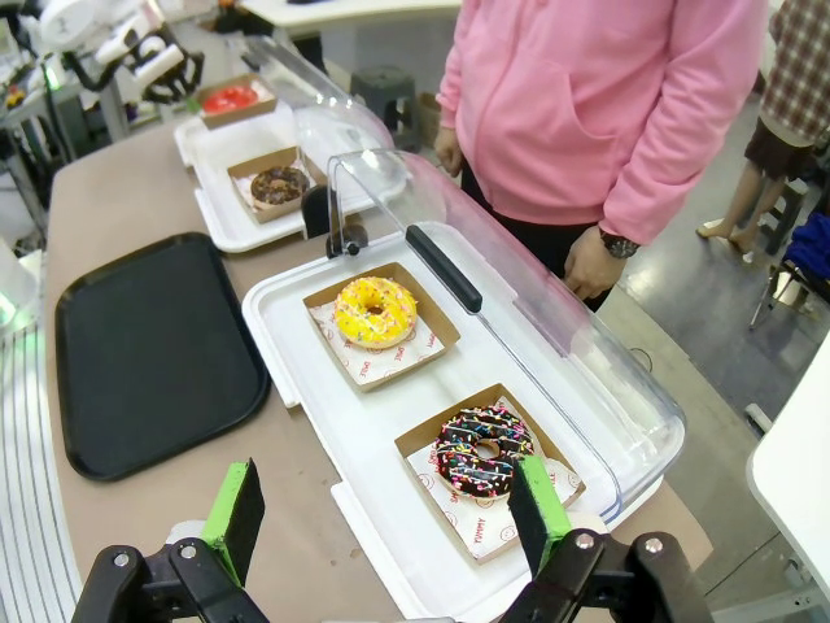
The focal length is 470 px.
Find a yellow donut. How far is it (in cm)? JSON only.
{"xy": [376, 310], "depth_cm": 54.3}
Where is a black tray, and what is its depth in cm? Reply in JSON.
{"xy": [162, 369], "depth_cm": 50.7}
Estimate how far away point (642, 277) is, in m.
1.841
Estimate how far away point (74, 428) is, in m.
0.446
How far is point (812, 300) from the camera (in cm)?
177.1
